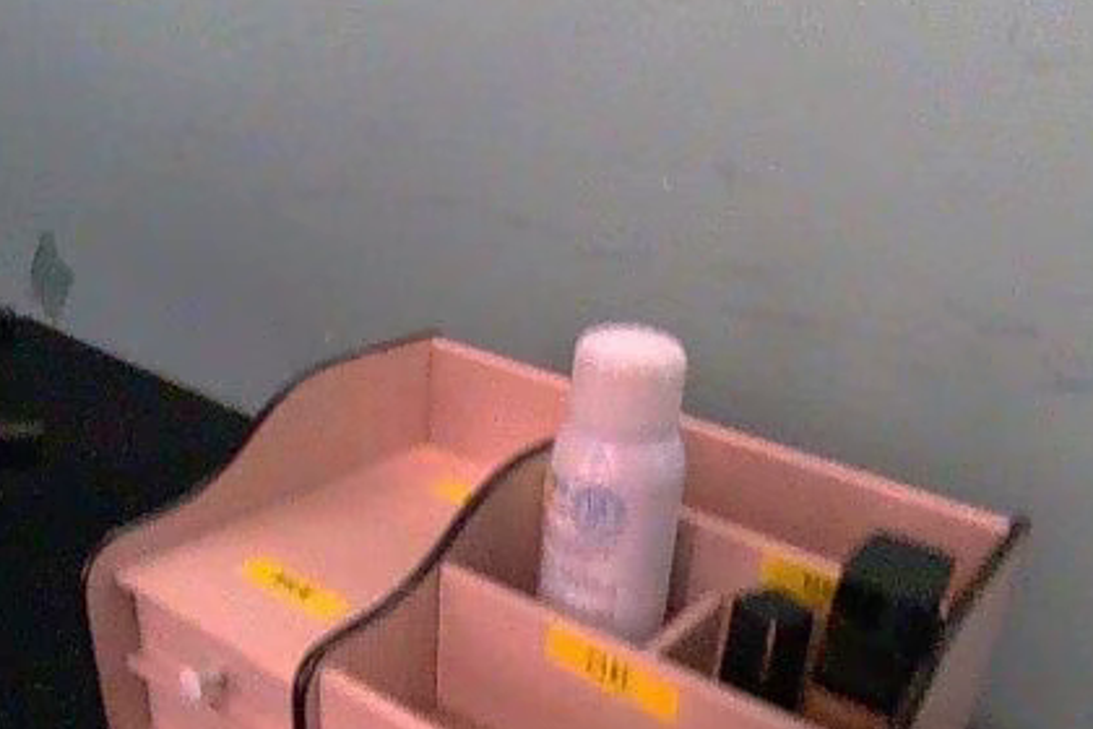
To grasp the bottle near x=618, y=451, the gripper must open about 1.7 in.
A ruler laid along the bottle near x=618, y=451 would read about 3.8 in.
